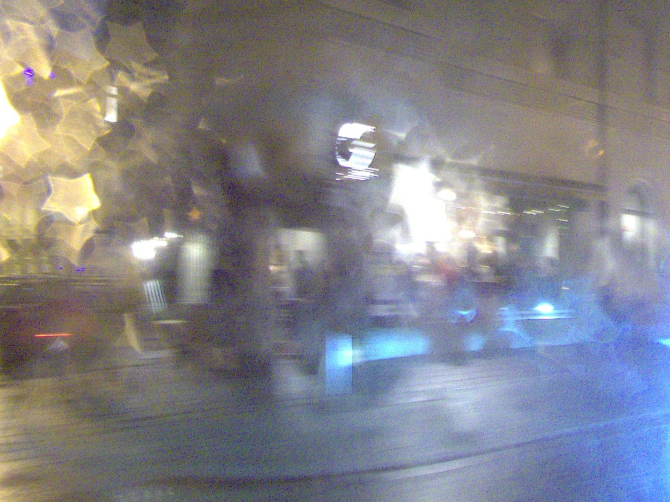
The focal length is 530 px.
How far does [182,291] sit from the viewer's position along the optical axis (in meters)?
12.1

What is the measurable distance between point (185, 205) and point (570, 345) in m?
7.85

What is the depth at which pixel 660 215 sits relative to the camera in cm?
1272

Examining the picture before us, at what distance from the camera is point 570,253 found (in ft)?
36.8

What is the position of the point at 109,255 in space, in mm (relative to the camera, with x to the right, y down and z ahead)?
(-3268, 63, 7845)

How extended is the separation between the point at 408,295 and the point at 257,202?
9.26 ft

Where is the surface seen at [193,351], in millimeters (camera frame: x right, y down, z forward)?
(-2425, 1658, 9159)

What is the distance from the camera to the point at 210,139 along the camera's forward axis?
9334mm

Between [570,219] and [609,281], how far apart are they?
6.69 ft

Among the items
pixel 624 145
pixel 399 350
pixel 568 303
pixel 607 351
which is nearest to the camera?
pixel 399 350

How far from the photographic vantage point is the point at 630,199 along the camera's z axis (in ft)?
47.2

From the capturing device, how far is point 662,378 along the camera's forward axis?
7.29 meters

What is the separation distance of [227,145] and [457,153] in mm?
4125

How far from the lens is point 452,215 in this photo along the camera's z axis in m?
16.2

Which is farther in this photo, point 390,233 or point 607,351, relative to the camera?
point 607,351

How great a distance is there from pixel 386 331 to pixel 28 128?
45426mm

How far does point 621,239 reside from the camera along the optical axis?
12035mm

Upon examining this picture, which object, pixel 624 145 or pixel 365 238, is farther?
pixel 624 145

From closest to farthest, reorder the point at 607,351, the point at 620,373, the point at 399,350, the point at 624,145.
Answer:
1. the point at 620,373
2. the point at 399,350
3. the point at 607,351
4. the point at 624,145

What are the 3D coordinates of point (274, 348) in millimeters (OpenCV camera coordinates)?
(-1046, 1646, 9216)

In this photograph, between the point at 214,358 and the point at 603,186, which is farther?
the point at 603,186

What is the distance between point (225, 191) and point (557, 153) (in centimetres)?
708

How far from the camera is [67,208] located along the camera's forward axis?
303 inches
